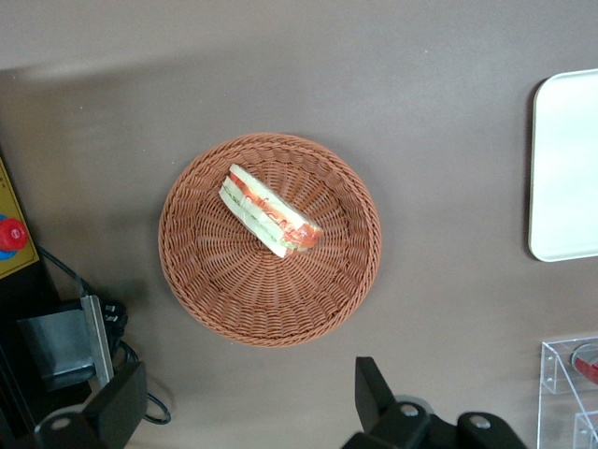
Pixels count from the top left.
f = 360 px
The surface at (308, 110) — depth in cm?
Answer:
48.9
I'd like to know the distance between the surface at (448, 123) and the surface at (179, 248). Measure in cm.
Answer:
40.6
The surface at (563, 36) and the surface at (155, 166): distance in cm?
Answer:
57.2
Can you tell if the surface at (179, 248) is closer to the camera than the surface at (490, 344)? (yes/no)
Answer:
yes
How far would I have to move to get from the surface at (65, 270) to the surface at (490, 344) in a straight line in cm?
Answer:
66.4
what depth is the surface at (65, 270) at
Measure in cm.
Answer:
52.6
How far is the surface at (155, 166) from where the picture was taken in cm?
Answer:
50.1
